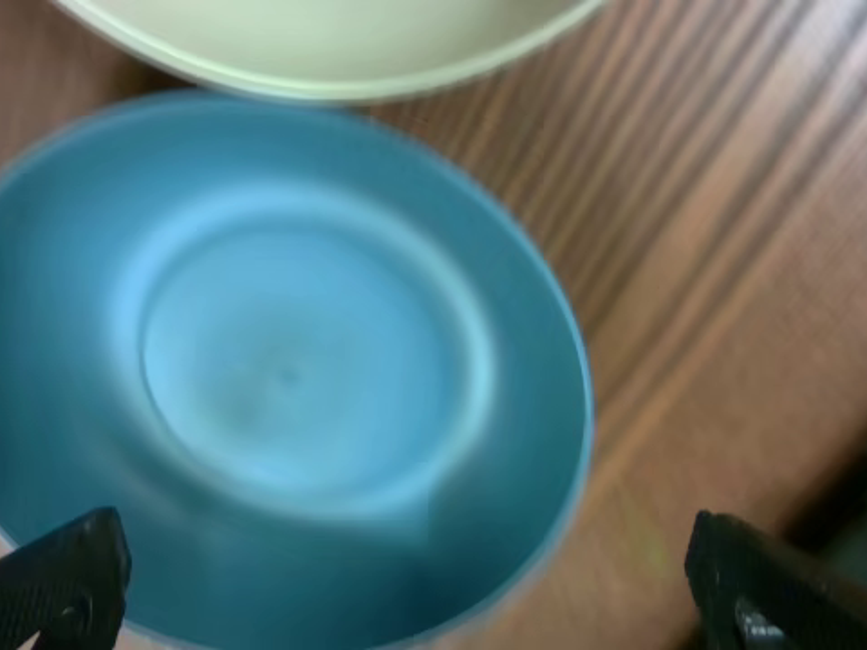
Prompt: Please check if the fingers are aligned to the white bowl at [322, 51] within 4cm. Yes or no?
Response: no

Prompt: Does the TCP fall short of the white bowl at [322, 51] after 20cm along its heading? Yes or no?
Response: no

